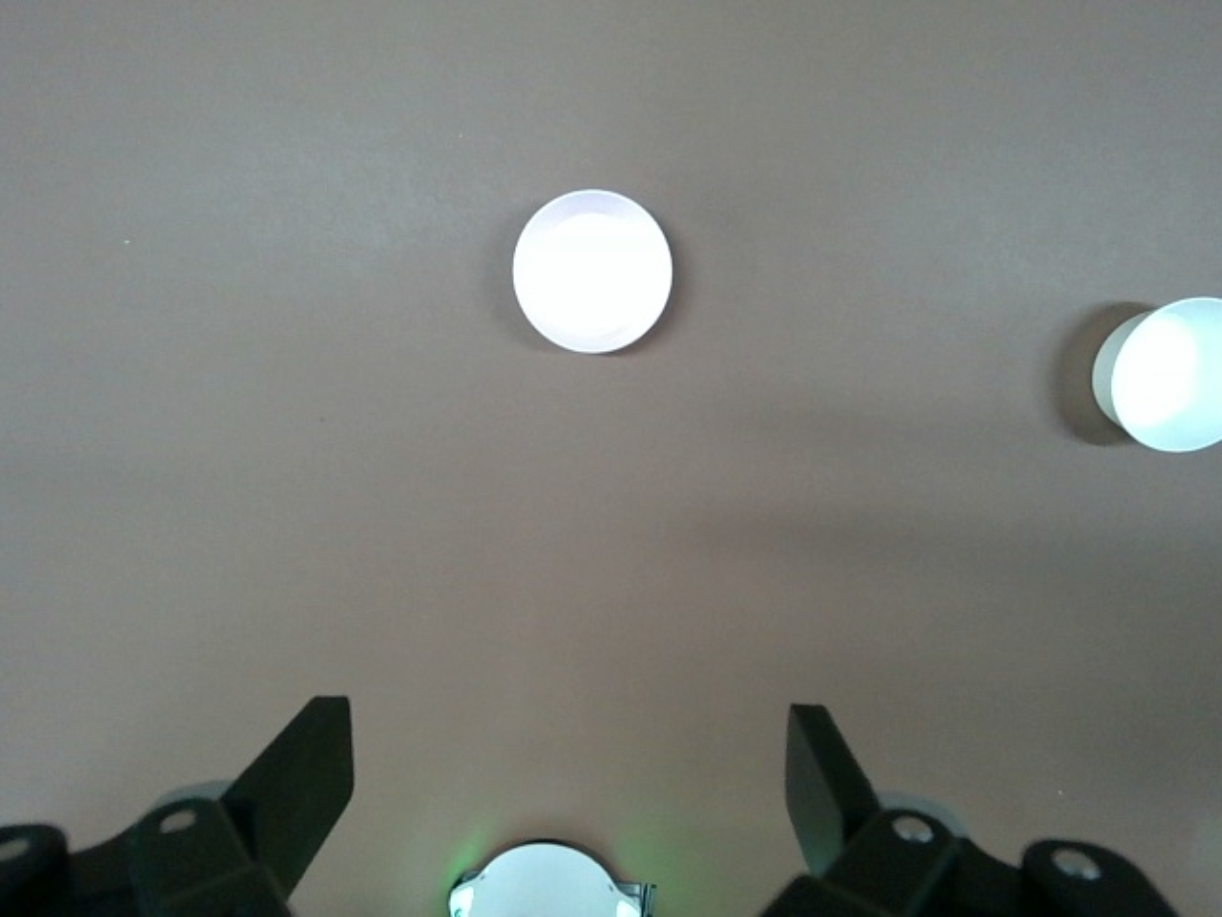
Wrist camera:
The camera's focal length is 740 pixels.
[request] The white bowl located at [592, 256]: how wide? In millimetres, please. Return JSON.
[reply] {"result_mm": 121}
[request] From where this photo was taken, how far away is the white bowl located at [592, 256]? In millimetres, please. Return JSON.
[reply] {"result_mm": 584}
